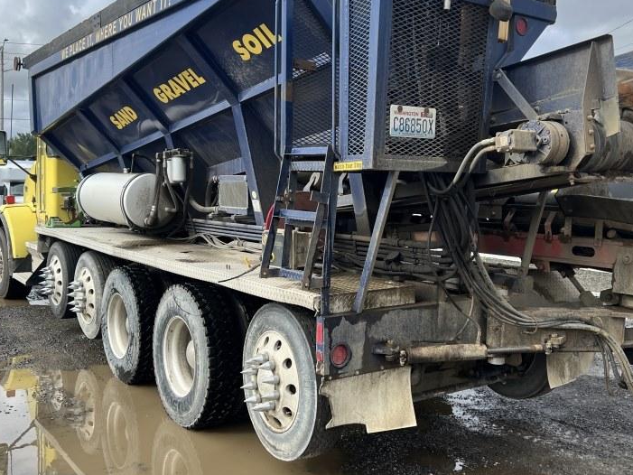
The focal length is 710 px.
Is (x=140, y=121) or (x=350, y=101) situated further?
(x=140, y=121)

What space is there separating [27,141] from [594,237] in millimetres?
69007

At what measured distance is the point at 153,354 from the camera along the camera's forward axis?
17.8 feet

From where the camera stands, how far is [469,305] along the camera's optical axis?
4.06m

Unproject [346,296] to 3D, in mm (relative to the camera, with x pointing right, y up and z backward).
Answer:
(158, -311, -3735)

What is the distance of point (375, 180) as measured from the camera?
435cm

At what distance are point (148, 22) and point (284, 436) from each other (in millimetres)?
3587

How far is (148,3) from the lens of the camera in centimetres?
572

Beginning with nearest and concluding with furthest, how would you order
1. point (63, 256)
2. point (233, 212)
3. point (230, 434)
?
1. point (230, 434)
2. point (233, 212)
3. point (63, 256)

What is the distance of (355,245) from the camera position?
15.2 ft

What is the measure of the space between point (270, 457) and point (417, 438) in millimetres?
1043

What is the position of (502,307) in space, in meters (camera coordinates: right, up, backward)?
(1.04, -0.39, -3.93)

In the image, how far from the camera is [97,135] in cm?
777

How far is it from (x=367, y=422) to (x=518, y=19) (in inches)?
110

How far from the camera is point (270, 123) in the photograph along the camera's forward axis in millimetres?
5237

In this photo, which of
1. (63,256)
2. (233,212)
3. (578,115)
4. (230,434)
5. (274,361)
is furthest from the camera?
(63,256)

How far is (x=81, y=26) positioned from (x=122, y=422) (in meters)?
4.09

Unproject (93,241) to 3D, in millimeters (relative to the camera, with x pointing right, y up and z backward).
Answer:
(-2143, -36, -6841)

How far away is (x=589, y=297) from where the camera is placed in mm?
4584

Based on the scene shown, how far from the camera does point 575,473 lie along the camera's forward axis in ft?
14.0

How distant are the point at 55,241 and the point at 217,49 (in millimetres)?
4286

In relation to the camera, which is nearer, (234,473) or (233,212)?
(234,473)

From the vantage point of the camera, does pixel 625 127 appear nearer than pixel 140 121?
Yes
